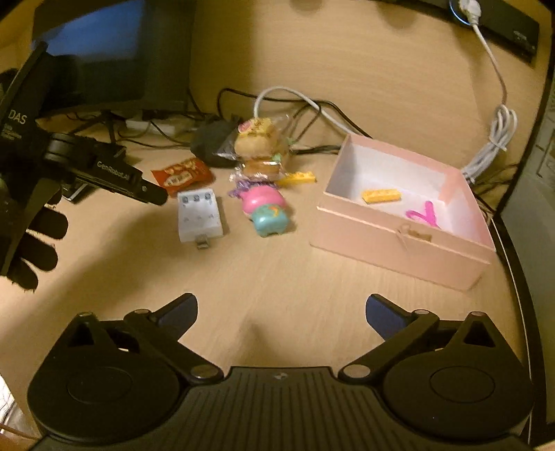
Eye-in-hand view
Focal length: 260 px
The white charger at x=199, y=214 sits 281 millimeters from the camera.
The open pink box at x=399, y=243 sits 230 millimeters from the camera.
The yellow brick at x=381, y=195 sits 338 millimeters from the camera.
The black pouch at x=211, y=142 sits 348 millimeters from the camera.
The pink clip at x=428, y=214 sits 327 millimeters from the camera.
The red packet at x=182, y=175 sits 340 millimeters from the camera.
